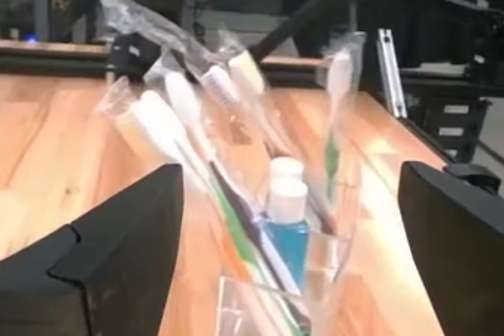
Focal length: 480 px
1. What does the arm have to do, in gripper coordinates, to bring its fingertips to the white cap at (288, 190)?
right by 1.1 cm / down by 10.2 cm / forward by 17.1 cm
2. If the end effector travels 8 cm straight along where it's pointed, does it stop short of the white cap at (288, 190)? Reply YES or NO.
YES
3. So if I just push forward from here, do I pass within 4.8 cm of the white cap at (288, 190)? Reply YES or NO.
NO
